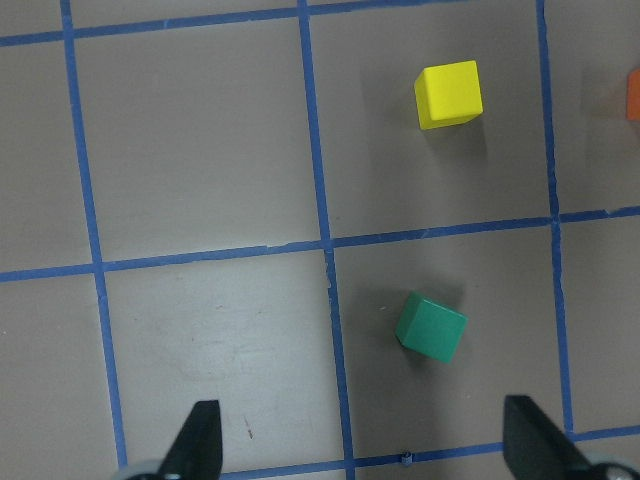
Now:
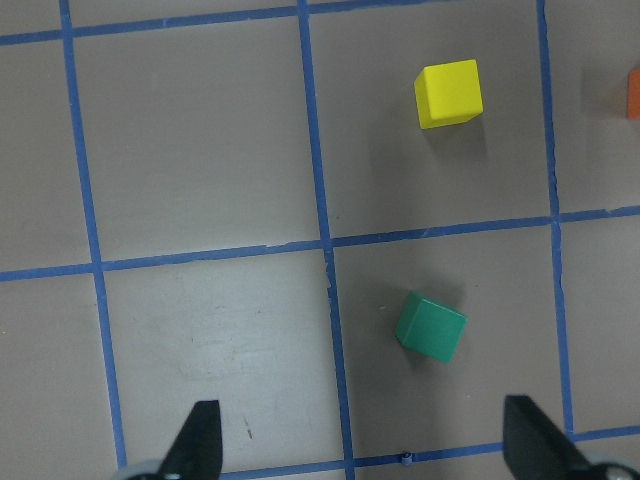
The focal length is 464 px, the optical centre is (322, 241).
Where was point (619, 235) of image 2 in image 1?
[619, 236]
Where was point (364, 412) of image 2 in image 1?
[364, 412]
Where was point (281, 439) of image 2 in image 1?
[281, 439]
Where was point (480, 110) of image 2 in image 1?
[480, 111]
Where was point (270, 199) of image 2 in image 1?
[271, 200]
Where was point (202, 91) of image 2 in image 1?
[203, 92]
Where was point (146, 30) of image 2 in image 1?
[147, 31]
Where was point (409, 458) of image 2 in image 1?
[409, 458]
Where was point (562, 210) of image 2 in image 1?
[562, 211]
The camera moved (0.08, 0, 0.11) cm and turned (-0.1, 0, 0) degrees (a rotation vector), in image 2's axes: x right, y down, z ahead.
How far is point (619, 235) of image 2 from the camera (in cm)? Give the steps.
Match in image 1: (619, 236)
Lens distortion: small
Corrected for the turn = (619, 236) rotated by (0.1, 0, 0) degrees = (619, 235)
Disparity in x = 619 - 619 = 0 px, too small to triangulate
Depth ≈ 49.2 cm
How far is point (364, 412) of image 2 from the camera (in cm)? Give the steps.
Match in image 1: (364, 412)
Lens distortion: small
Corrected for the turn = (364, 412) rotated by (0.1, 0, 0) degrees = (364, 411)
Disparity in y = 411 - 412 = -1 px, too small to triangulate
Depth ≈ 49.8 cm
